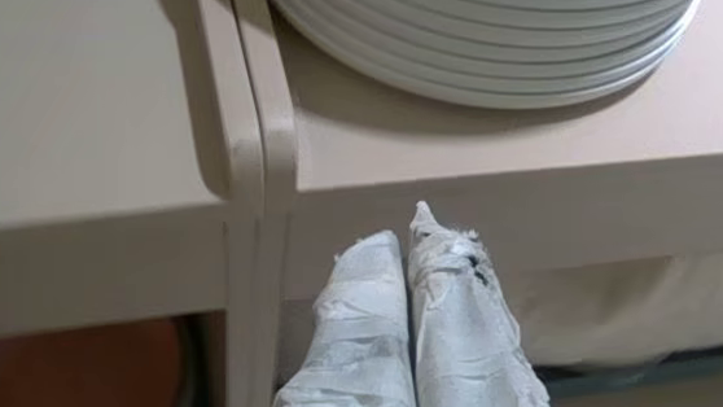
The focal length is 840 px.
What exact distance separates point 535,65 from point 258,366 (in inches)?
8.13

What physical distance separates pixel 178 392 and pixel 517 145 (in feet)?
1.42

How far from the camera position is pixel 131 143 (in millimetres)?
347

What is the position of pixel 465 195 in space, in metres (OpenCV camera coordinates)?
(0.044, -0.003, 0.358)

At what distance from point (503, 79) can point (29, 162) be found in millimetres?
197

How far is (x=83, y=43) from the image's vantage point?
1.245 feet

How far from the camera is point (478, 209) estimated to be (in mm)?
366

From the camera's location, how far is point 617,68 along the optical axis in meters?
0.37

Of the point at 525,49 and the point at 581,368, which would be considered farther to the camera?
the point at 581,368

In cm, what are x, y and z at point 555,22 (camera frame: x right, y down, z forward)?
(7.6, -7.0, 33.8)

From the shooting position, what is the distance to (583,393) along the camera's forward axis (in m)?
0.86

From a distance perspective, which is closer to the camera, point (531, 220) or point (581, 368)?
point (531, 220)

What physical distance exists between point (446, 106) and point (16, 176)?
182 millimetres

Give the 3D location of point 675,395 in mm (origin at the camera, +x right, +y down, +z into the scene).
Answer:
(333, 204, 877)

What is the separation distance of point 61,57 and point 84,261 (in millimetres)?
95

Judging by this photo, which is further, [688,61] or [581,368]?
[581,368]

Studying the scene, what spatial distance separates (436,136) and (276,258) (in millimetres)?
87

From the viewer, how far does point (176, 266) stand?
0.36m

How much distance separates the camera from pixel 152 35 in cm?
38.8

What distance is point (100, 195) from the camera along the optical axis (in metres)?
0.33

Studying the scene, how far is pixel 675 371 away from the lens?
34.81 inches
